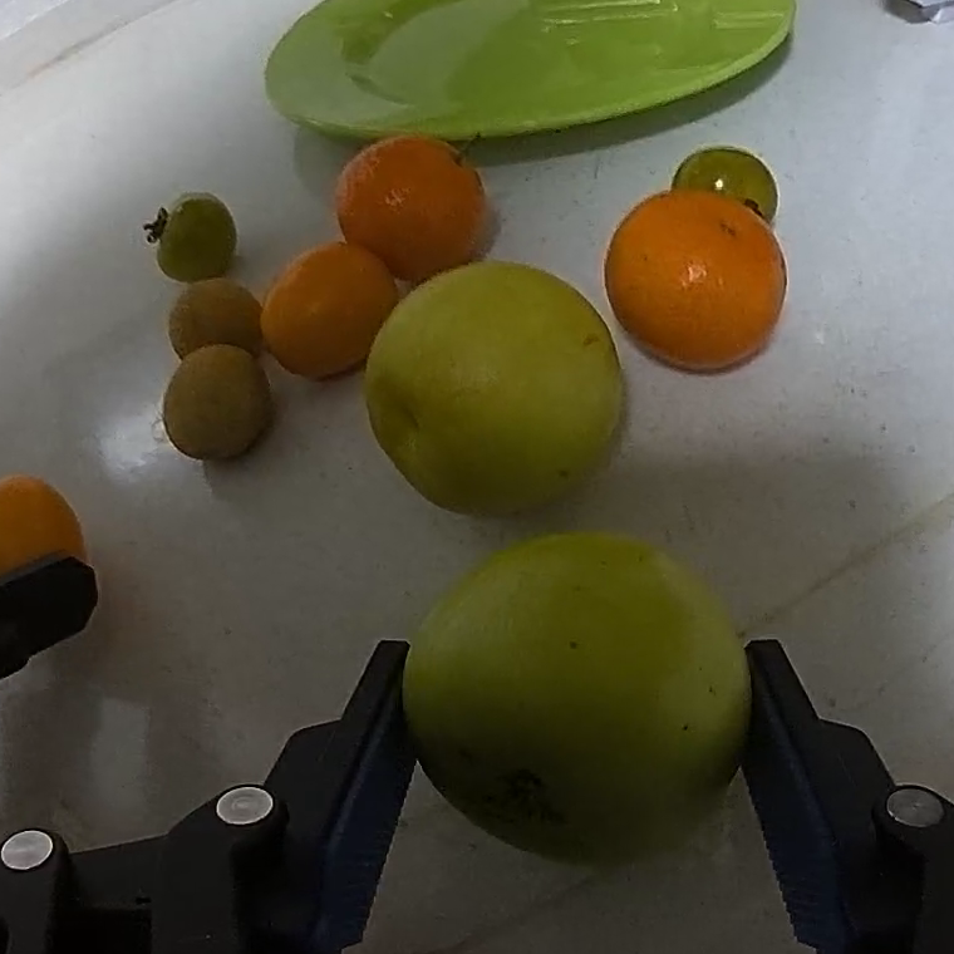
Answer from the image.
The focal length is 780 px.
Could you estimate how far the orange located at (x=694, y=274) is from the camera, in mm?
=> 160
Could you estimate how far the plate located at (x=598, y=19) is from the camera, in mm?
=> 297
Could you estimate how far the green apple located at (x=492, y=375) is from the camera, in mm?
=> 135
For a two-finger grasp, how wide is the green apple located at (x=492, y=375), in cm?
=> 5.0
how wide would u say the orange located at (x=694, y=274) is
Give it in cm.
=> 4.1
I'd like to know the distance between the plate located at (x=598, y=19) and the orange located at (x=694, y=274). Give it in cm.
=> 20.3
